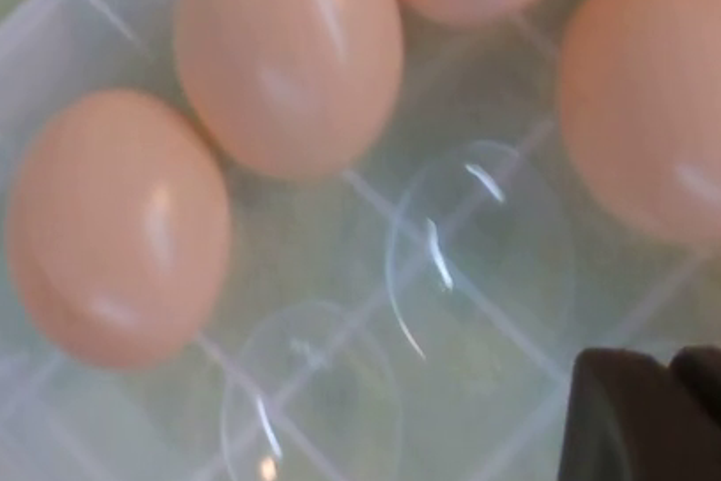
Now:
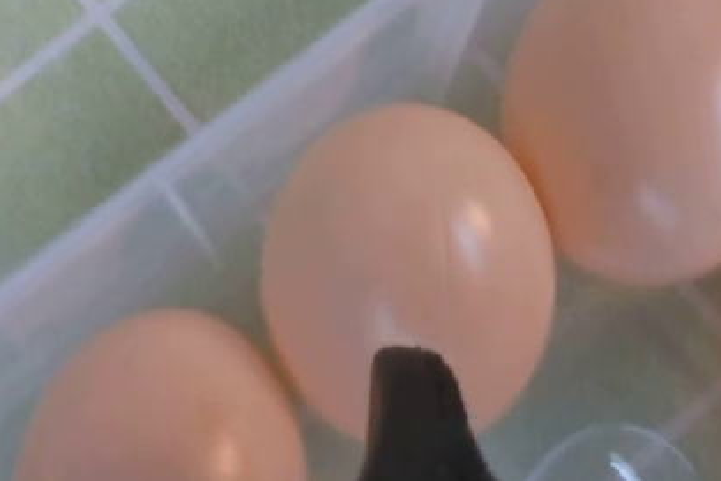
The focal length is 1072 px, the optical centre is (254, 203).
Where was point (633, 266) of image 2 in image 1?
[462, 9]
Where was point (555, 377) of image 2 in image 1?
[433, 118]
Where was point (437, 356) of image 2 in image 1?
on the gripper
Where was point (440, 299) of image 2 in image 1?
[304, 49]
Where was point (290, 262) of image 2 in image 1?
[192, 38]
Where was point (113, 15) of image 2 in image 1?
out of view
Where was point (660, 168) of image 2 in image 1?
out of view
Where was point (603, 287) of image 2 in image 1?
[465, 40]
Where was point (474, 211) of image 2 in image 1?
out of view
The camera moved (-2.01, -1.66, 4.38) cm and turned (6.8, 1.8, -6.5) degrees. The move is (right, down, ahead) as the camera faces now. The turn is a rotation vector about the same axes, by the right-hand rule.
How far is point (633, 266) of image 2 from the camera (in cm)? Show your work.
In image 1: (462, 9)
Lens distortion: small
Without the rotation = (462, 9) rotated by (-6.8, -1.8, 6.5) degrees = (438, 161)
Shift in x = 438 - 633 = -195 px
Pixels from centre = 438 - 254 = 184 px
Depth = (focal length × move right - pixels from centre × move ahead) / shift = (1072 × (-2.01) - 184 × 4.38) / (-195) = (-2154.72 - 805.92) / (-195) = -2960.64 / (-195) = 15.2 cm
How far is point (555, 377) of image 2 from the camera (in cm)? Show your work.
In image 1: (433, 118)
Lens distortion: small
Without the rotation = (433, 118) rotated by (-6.8, -1.8, 6.5) degrees = (400, 264)
Shift in x = 400 - 555 = -155 px
Pixels from centre = 400 - 254 = 146 px
Depth = (focal length × move right - pixels from centre × move ahead) / shift = (1072 × (-2.01) - 146 × 4.38) / (-155) = (-2154.72 - 639.48) / (-155) = -2794.2 / (-155) = 18.0 cm
